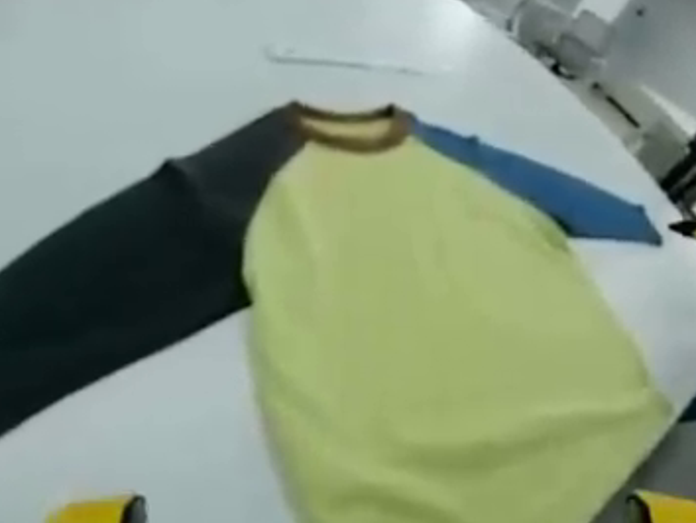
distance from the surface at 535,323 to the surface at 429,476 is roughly 170 millimetres
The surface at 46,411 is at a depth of 180 millimetres.
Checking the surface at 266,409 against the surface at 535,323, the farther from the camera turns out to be the surface at 535,323.
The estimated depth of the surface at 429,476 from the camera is 218 millimetres.
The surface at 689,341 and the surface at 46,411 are 651 millimetres apart.
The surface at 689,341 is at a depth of 399 millimetres.
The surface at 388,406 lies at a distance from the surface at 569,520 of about 159 millimetres.
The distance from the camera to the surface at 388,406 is 241 millimetres.
